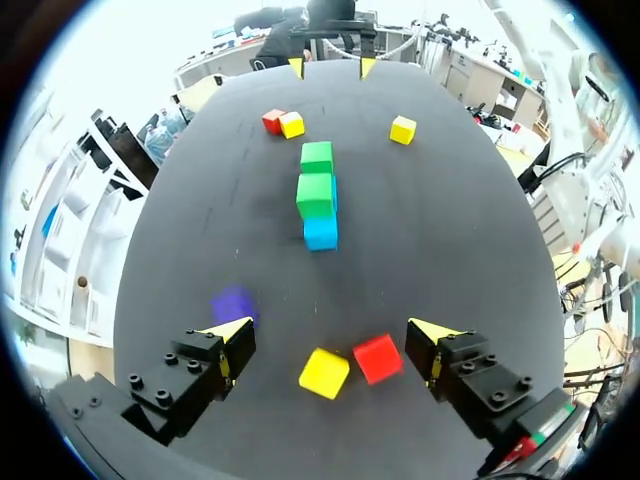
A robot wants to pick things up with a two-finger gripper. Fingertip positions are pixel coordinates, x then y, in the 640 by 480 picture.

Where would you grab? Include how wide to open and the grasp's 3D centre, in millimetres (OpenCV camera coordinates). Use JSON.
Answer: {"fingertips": [[387, 128], [418, 141]], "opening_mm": 54, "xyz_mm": [114, -172, 283]}

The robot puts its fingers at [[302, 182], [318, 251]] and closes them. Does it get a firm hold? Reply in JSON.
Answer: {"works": true}

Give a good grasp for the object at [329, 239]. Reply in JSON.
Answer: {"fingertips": [[291, 216], [347, 213]]}

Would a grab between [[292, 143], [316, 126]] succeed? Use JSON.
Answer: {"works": false, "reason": "slips"}

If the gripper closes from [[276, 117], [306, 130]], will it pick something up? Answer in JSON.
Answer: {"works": true}

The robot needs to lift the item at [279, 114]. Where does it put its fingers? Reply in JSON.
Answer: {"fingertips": [[257, 130], [304, 119]]}

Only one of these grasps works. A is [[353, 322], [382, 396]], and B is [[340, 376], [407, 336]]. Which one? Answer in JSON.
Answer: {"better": "A", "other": "blocked"}

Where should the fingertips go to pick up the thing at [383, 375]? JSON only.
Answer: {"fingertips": [[359, 332], [390, 379]]}

